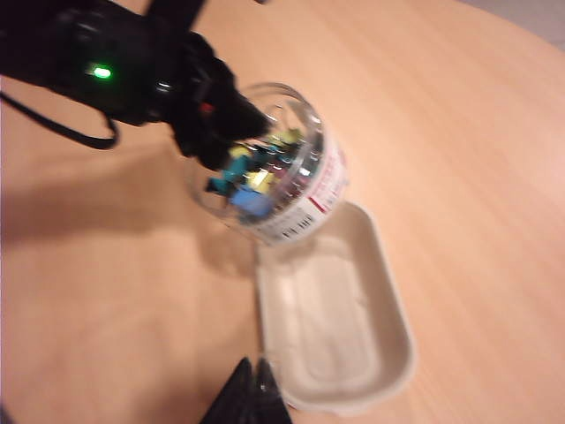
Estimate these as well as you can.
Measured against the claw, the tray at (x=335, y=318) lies right.
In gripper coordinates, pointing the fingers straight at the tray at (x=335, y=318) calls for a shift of 4.9 centimetres to the right and 19.7 centimetres down.
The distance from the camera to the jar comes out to 26.6 centimetres.
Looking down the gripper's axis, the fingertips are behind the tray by 20.3 centimetres.
